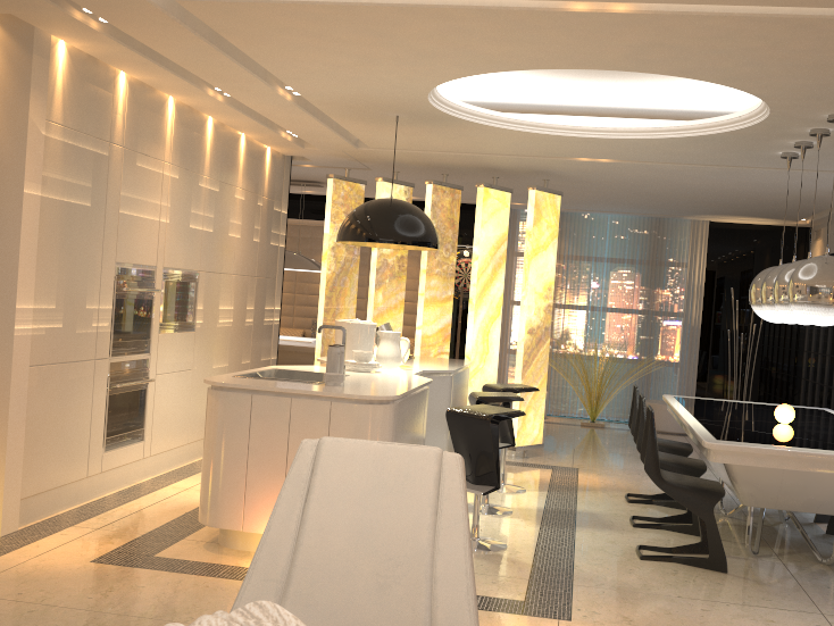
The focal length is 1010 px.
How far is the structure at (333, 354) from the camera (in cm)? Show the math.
Edge pixels: (330, 324), (339, 384)
True span ≈ 34.8 cm
Apparent span = √((339 − 330)² + (384 − 324)²) = 61 px
Depth = focal length × true span / apparent span = 1010 × 34.8 / 61 = 576.2 cm
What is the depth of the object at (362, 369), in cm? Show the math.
Edge pixels: (346, 368), (378, 368)
True span ≈ 21.2 cm
Apparent span = 378 − 346 = 32 px
Depth = focal length × true span / apparent span = 1010 × 21.2 / 32 = 669.1 cm
